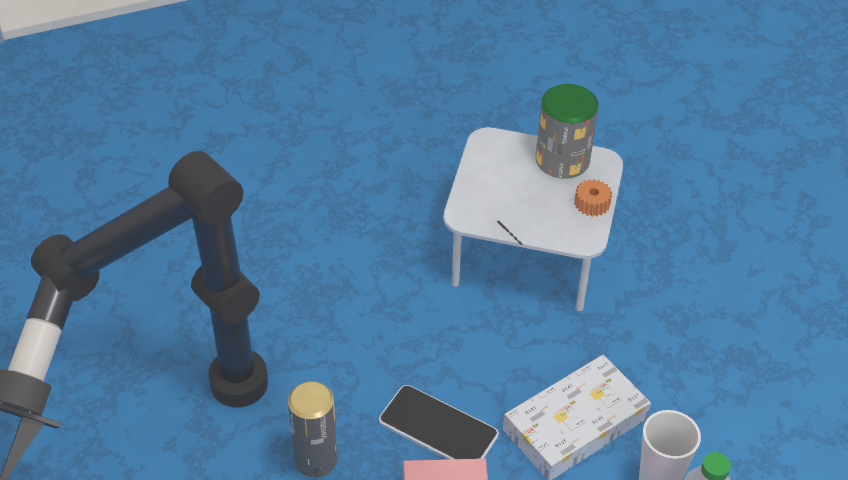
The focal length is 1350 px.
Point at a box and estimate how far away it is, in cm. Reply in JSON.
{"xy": [576, 417], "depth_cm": 166.1}
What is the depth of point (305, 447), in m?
1.59
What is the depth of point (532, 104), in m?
2.09
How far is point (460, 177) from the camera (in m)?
1.80
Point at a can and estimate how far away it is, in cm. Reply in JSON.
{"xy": [566, 130], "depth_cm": 173.3}
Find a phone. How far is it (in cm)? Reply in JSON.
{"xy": [437, 425], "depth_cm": 168.4}
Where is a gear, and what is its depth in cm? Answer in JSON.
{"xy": [593, 197], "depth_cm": 175.1}
